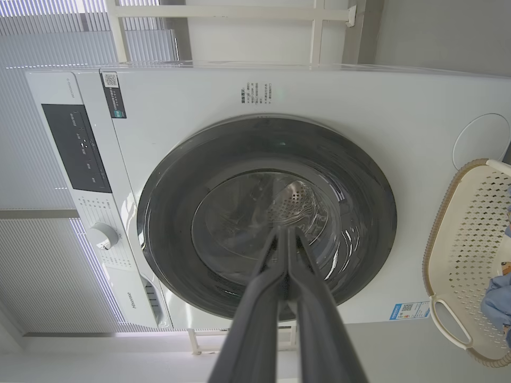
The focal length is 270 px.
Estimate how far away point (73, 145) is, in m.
0.42
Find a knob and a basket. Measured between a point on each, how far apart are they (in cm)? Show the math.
Knob: at (102, 235), depth ≈ 48.9 cm
Basket: at (467, 233), depth ≈ 48.3 cm
Difference across the image ≈ 67.5 cm
Depth difference = 48.9 - 48.3 = 0.6 cm
Distance = sqrt(difference across the image^2 + depth difference^2) = sqrt(67.5^2 + 0.6^2) = 67.5 cm
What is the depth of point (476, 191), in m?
0.44
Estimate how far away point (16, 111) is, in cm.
115.0
